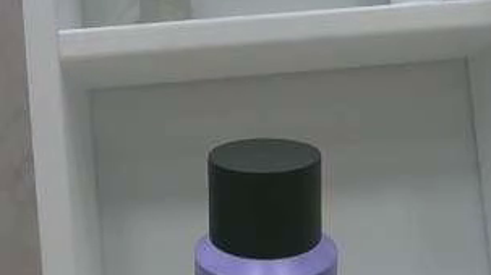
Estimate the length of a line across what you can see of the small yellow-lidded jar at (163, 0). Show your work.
Physical size: about 3.2 cm
Opposite edges: (140, 0), (190, 0)
Size in the image = 190 - 140 = 50 px
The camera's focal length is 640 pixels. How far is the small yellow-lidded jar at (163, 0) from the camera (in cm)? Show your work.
Depth = focal length * physical size / size in the image = 640 * 3.2 / 50 = 41.0 cm
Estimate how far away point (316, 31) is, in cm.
35.6
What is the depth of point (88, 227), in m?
0.39
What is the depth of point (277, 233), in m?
0.18
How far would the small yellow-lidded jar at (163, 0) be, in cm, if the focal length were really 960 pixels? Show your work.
Depth = focal length * physical size / size in the image = 960 * 3.2 / 50 = 61.4 cm
